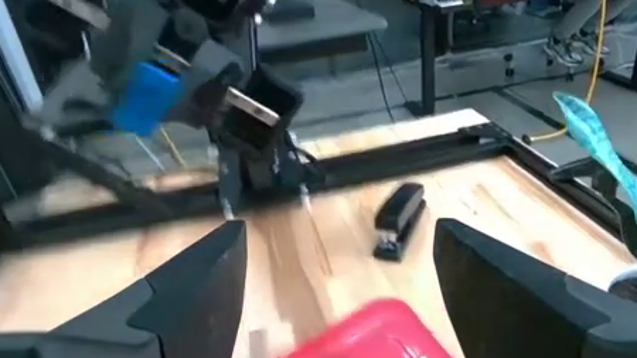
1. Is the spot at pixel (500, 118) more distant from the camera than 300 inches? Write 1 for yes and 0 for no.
0
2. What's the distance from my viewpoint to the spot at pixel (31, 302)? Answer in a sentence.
From the lens, the spot at pixel (31, 302) is about 20.4 inches away.
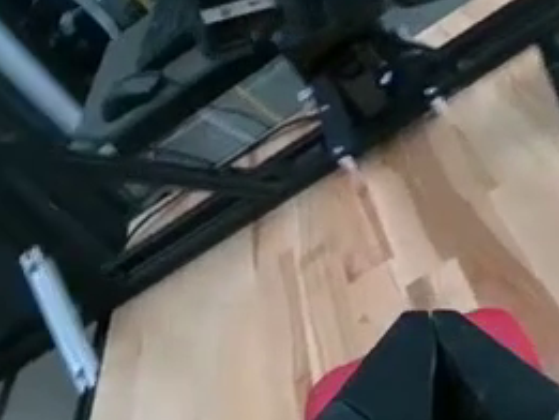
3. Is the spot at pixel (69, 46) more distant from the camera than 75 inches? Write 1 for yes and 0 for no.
1
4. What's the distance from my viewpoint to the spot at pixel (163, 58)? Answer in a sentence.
From the lens, the spot at pixel (163, 58) is about 44.6 inches away.
